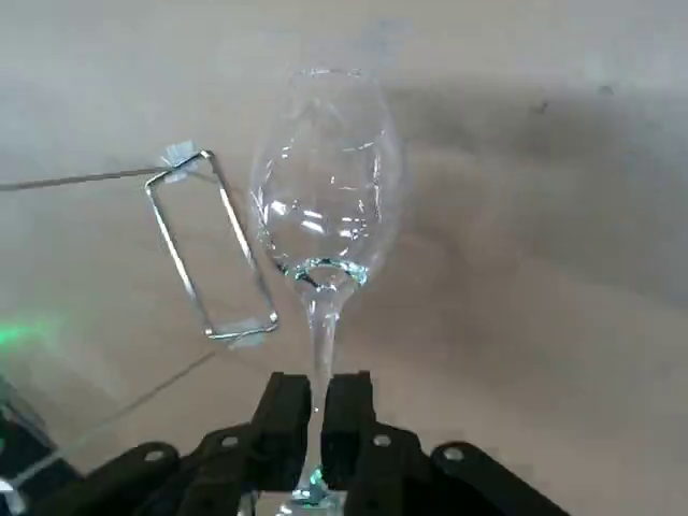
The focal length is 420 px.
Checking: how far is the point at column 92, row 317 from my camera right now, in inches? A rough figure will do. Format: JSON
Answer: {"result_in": 26}
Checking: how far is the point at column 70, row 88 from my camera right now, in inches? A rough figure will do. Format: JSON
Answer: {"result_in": 20}
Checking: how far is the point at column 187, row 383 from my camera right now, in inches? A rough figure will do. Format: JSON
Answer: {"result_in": 22}
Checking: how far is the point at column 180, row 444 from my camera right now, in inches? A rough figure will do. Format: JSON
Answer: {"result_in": 25}
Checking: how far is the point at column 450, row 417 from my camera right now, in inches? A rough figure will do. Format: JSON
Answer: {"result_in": 15}
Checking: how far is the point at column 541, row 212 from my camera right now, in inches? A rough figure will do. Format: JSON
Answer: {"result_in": 11}
